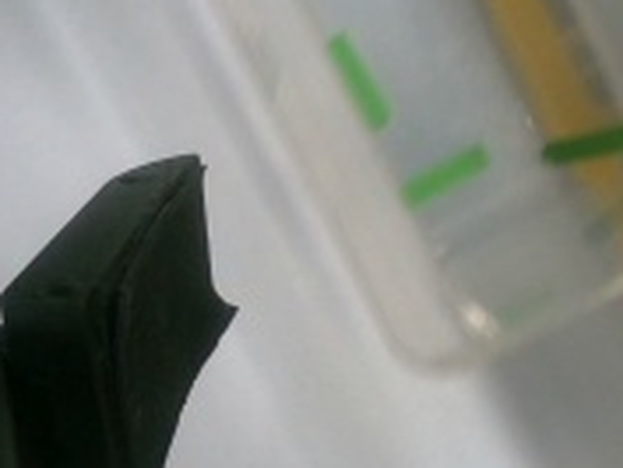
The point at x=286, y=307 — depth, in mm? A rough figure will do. 321 mm.
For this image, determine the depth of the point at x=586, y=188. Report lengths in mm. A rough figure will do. 317 mm.
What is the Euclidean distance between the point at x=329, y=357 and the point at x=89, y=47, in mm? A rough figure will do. 158 mm.
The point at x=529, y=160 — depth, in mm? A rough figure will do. 317 mm.
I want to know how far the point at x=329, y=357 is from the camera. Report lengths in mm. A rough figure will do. 322 mm.
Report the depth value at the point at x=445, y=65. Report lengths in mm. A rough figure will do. 313 mm.
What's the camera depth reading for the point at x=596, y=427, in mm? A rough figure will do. 326 mm.
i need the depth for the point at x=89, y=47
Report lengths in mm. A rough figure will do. 312 mm.
